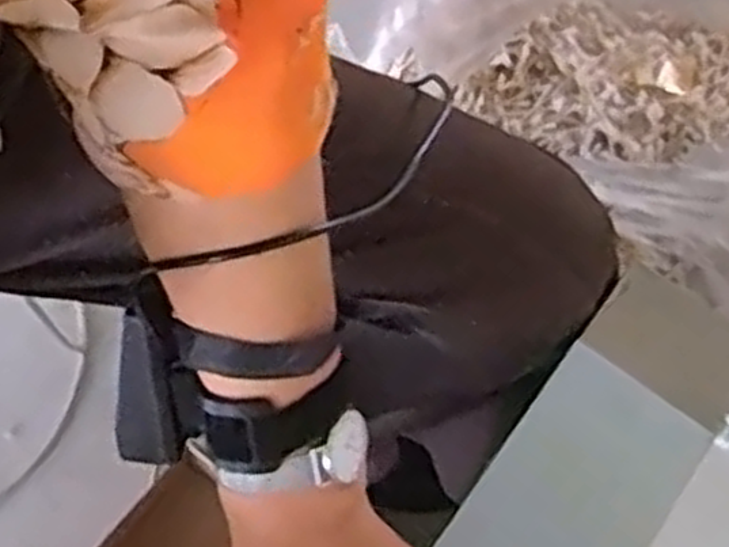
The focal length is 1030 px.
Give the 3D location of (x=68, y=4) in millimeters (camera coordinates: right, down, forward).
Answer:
(-88, -80, 307)

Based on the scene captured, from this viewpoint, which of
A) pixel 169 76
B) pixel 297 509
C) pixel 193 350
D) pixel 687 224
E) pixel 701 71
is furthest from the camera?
pixel 701 71

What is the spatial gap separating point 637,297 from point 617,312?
14 millimetres

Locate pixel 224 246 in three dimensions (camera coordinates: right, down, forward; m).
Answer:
(-0.050, -0.010, 0.365)

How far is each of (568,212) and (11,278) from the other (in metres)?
0.286

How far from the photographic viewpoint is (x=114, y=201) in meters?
0.488

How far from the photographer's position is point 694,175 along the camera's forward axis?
2.281 ft

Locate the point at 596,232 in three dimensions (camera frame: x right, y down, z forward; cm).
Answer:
(11.9, -2.1, 53.0)

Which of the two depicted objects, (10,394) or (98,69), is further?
(10,394)

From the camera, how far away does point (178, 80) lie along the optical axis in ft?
1.051

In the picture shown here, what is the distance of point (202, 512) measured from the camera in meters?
0.909

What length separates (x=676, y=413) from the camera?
52.9 centimetres

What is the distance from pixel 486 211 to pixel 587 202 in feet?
0.212

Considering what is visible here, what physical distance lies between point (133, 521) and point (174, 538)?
4.1 cm

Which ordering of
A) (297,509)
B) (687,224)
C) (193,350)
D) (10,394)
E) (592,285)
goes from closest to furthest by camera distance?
(193,350) → (297,509) → (592,285) → (687,224) → (10,394)

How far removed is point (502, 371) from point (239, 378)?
7.42 inches

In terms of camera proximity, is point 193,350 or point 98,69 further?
point 193,350

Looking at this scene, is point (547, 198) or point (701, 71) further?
point (701, 71)

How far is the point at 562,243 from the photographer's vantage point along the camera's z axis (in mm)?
516

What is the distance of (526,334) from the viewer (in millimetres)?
526

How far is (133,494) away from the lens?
92.0 centimetres

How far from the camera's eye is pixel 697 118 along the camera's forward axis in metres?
0.794

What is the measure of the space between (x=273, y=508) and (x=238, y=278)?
0.100 metres
